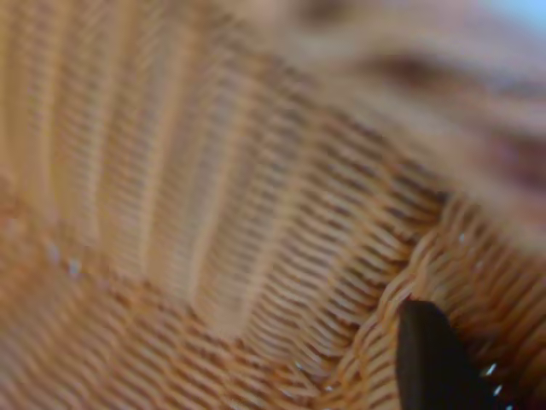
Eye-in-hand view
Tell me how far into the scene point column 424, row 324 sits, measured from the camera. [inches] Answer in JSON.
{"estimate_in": 4.3}
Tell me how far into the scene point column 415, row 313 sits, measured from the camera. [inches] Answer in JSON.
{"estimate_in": 4.6}
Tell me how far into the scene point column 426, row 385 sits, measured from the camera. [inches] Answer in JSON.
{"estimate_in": 3.5}
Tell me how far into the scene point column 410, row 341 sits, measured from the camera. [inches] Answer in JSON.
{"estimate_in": 4.3}
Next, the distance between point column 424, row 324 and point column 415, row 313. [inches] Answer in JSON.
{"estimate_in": 0.2}
